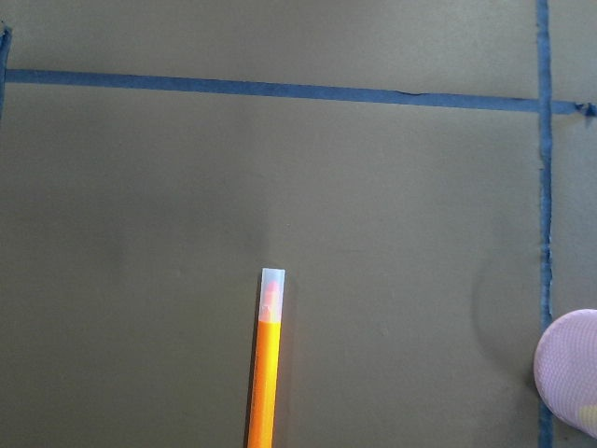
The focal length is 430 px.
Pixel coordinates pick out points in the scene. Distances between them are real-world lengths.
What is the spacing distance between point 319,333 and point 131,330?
0.129 meters

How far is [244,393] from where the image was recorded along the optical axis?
0.972ft

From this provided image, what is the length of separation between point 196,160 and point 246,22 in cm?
11.0

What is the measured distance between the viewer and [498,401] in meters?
0.300

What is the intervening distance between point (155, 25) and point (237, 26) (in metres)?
0.060

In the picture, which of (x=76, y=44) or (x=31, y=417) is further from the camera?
(x=76, y=44)

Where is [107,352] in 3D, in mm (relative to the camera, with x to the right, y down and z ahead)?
(-131, 86, 296)

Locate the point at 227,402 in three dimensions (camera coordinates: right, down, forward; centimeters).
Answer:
(-4.9, 12.0, 29.5)

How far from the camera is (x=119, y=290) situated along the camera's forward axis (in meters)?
0.300

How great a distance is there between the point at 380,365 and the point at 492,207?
138 millimetres

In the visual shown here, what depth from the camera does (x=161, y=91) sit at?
0.315 m

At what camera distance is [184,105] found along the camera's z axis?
12.38 inches

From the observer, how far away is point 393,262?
30.8 cm

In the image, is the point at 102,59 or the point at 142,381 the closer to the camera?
the point at 142,381

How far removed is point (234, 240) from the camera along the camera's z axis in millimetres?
306

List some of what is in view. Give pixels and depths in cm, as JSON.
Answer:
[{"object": "orange pen", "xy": [264, 382], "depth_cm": 29.0}]

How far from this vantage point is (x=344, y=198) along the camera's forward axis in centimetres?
31.1

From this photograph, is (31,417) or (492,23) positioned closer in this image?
(31,417)
